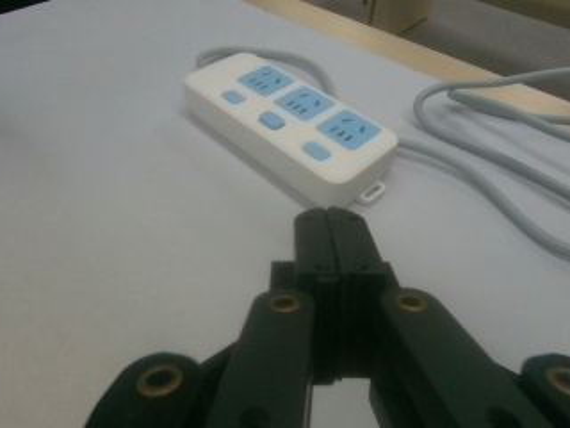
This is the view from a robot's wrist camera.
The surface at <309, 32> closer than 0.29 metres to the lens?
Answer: no
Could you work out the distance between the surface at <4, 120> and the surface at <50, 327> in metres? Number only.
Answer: 0.202
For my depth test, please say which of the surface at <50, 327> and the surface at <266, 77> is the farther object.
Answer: surface at <266, 77>
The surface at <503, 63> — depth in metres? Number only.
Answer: 1.760
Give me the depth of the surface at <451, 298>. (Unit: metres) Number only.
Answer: 0.217
